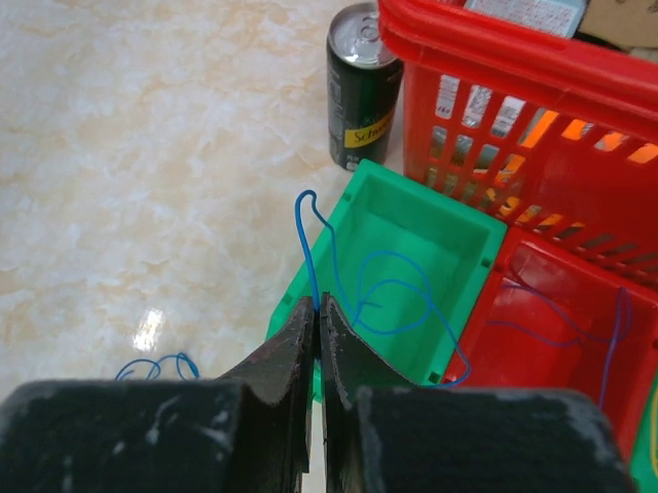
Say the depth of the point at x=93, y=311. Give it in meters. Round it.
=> 0.37 meters
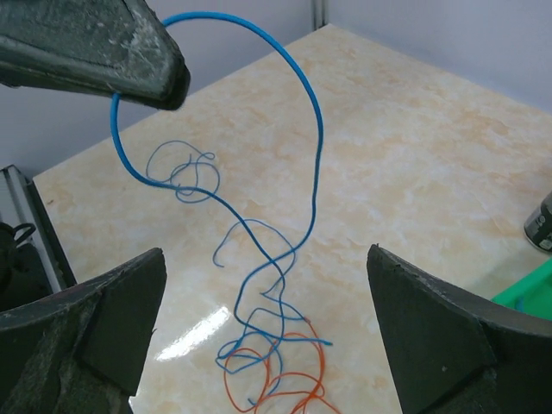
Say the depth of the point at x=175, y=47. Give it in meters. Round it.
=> 0.09 meters
